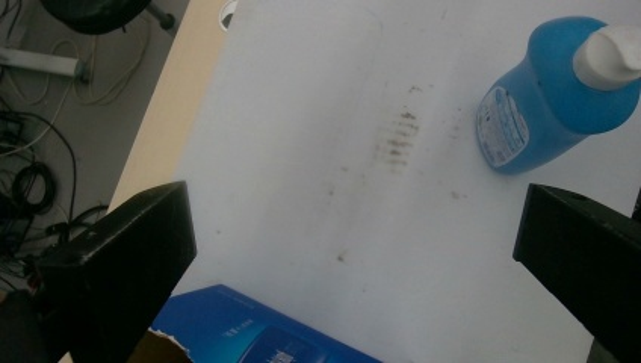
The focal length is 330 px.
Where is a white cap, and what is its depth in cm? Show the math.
Location: (608, 53)
Opposite edges: (606, 26), (606, 89)
Apparent span = 89 - 26 = 63 px
True span: about 3.3 cm
Depth = focal length * true span / apparent span = 330 * 3.3 / 63 = 17.3 cm
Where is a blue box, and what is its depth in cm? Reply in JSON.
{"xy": [230, 330], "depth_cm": 28.7}
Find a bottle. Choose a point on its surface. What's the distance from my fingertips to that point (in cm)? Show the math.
Where the fingertips would meet: pixel (350, 200), depth: about 11.2 cm
Bottle: pixel (564, 99), depth: about 19.5 cm
Forward = object depth - fingertip depth = 19.5 - 11.2 = 8.3 cm
Right of the fingertips: about 13.7 cm
Down from the fingertips: about -5.6 cm
Total distance = sqrt(forward^2 + right^2 + down^2) = sqrt(8.3^2 + 13.7^2 + (-5.6)^2) = 17.0 cm
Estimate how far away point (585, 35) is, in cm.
19.3
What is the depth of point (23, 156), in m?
1.312
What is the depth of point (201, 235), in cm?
40.6
